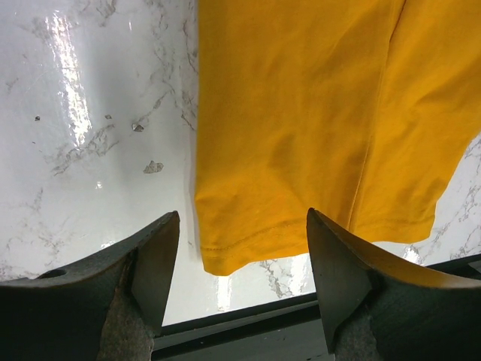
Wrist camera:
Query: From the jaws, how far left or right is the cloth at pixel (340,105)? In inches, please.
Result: right 2.3 inches
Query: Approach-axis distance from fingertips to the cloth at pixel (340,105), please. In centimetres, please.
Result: approximately 6.5 centimetres
